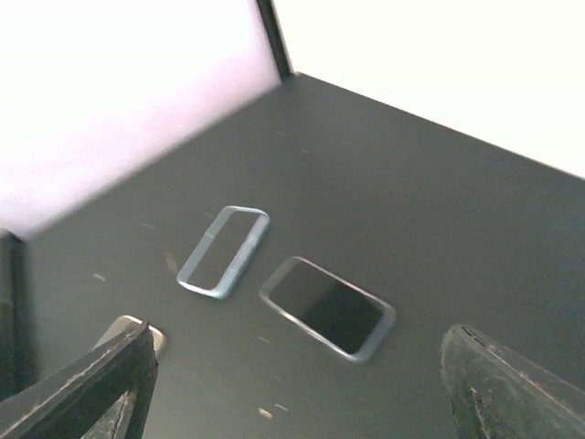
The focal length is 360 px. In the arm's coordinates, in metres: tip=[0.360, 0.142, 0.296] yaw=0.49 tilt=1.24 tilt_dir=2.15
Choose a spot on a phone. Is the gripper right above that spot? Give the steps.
Phone: pixel (348, 319)
Where the gripper would land: below the picture
Gap right in the picture ≈ -0.011 m
Gap up in the picture ≈ 0.160 m
Picture right, in the arm's axes = (cos(yaw), sin(yaw)) = (cos(0.49), sin(0.49)) = (0.882, 0.471)
Picture up, in the arm's axes = (-sin(yaw), cos(yaw)) = (-0.471, 0.882)
Move = gap right × picture right + gap up × picture up = -0.011 × (0.882, 0.471) + 0.160 × (-0.471, 0.882) = (-0.085, 0.136) m
Target = tip + move = (0.360, 0.142) + (-0.085, 0.136) = (0.275, 0.278) m
Distance to move = √((-0.085)² + 0.136²) = 0.160 m
Lined up (within 0.02 m)? 0.160 ≥ 0.02, so no
